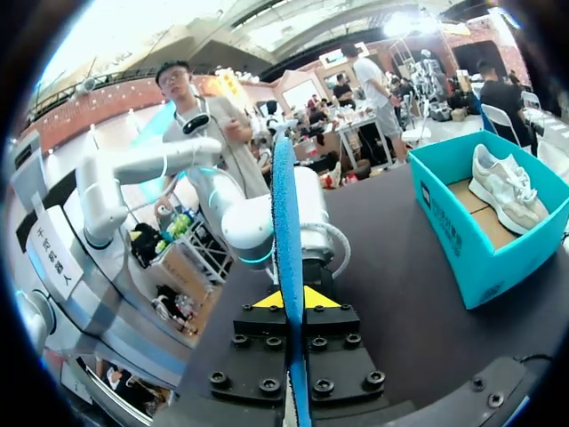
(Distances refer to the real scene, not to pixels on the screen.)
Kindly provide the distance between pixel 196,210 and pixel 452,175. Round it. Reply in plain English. From pixel 196,210 to pixel 452,175 it is 2.3 m.
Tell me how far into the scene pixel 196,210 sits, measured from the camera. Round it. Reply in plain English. Pixel 196,210 is at a depth of 2.0 m.
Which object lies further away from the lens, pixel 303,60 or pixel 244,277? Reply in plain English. Between pixel 303,60 and pixel 244,277, the greater distance from the camera belongs to pixel 303,60.
